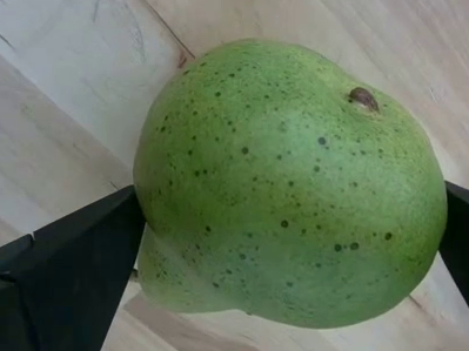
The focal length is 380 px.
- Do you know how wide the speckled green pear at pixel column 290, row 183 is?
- approximately 7.5 centimetres
